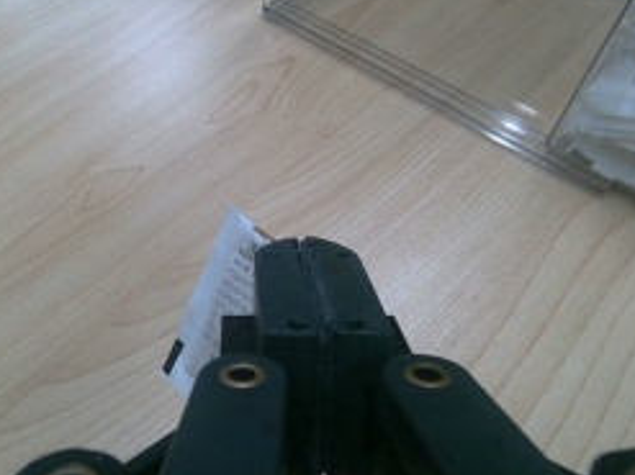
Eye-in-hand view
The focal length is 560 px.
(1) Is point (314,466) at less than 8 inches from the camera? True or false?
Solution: true
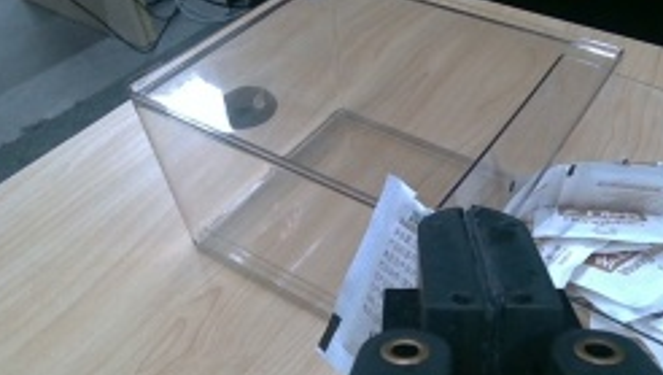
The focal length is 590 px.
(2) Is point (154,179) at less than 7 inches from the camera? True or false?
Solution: false
